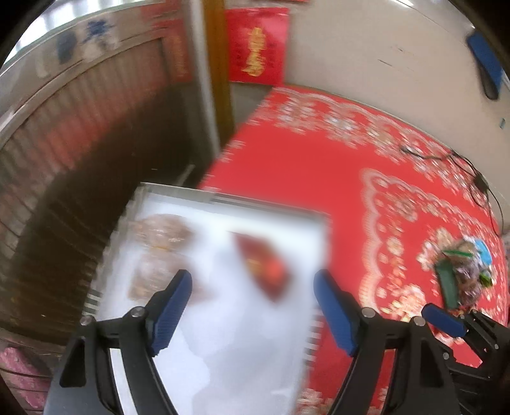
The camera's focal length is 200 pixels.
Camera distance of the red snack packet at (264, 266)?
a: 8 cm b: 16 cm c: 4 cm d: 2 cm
b
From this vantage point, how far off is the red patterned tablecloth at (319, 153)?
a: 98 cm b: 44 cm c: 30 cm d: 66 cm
c
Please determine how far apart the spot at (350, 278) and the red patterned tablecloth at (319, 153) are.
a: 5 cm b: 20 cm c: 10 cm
b
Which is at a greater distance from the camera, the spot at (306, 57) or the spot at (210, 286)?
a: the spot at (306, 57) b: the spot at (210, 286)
a
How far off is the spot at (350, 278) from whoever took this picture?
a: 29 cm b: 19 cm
b
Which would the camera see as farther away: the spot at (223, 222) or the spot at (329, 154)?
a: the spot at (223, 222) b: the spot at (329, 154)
b
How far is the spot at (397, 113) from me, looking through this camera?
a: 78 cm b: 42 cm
b
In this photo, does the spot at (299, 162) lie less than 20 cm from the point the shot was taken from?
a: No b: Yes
a
